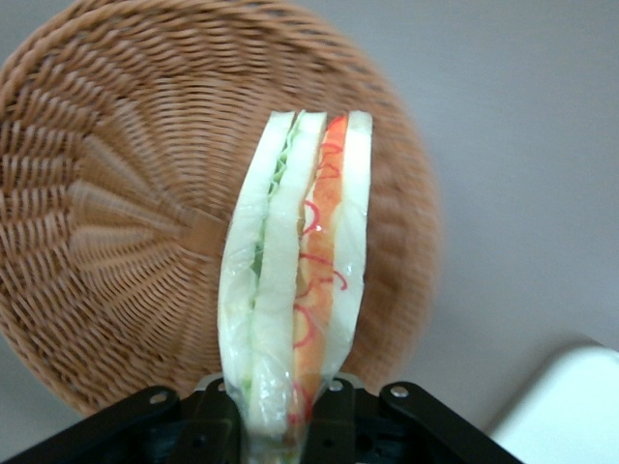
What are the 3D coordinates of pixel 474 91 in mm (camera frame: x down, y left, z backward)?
(-98, -109, -250)

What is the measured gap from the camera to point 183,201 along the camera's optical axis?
0.263 metres

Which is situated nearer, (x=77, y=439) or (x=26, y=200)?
(x=77, y=439)

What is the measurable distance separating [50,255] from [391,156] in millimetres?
248

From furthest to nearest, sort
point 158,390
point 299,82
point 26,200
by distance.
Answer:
point 26,200
point 299,82
point 158,390

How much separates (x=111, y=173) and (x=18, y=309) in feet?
0.362

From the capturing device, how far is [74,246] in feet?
0.911

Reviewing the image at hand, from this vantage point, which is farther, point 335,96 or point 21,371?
point 21,371

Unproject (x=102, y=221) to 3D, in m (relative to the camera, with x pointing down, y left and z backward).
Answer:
(-0.011, 0.153, -0.272)

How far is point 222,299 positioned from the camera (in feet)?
0.389

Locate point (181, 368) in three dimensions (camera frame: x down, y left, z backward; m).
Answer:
(0.101, 0.101, -0.287)

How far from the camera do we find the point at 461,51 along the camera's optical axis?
0.807 ft

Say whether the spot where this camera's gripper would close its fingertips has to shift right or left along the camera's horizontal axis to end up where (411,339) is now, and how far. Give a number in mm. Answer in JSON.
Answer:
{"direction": "right", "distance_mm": 71}

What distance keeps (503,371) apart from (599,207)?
0.136 metres

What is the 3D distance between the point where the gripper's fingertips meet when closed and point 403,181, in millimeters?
114

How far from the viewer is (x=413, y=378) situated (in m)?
0.290

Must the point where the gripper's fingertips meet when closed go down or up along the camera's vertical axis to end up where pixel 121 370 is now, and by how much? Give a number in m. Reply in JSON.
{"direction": "down", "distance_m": 0.047}

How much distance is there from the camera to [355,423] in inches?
3.76

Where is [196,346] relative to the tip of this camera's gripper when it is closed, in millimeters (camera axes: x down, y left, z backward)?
(31, 75, -121)

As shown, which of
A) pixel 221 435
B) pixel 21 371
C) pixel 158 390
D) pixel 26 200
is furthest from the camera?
pixel 21 371

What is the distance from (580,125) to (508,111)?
0.160ft

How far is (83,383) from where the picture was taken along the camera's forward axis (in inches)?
10.29

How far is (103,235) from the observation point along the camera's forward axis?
0.273 meters

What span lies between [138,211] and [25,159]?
75mm

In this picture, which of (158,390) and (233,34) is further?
(233,34)

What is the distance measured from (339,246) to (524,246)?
0.657ft

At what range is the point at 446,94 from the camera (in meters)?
0.251
